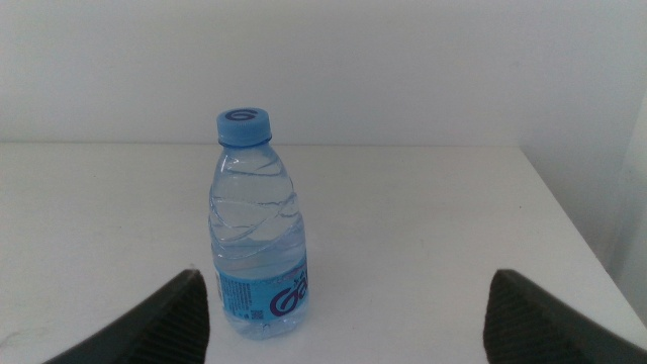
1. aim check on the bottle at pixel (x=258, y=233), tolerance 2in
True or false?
False.
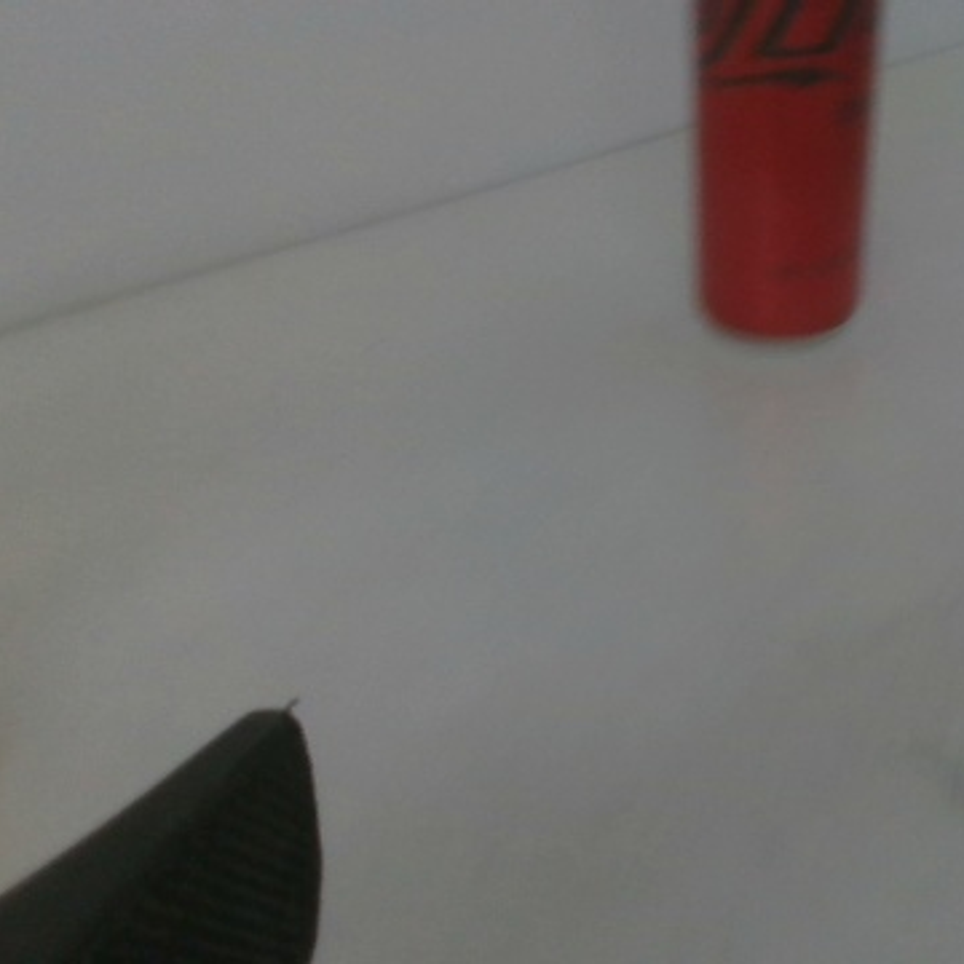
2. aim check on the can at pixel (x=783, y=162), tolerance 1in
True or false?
False.
